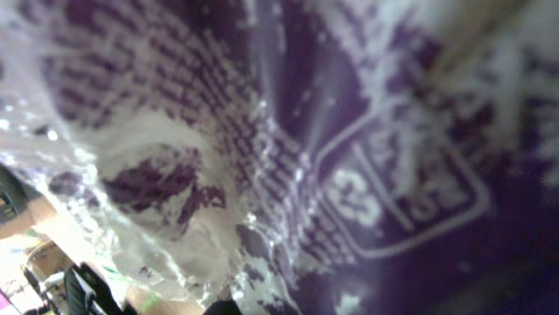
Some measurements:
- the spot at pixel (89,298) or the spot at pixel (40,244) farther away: spot at pixel (40,244)
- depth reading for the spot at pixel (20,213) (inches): 17.7
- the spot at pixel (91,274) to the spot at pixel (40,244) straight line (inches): 83.8
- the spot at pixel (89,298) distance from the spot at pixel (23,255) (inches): 89.1
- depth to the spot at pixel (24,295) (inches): 78.0
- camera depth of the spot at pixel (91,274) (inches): 21.0
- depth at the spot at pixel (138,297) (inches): 15.4
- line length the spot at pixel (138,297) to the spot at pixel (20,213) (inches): 9.8
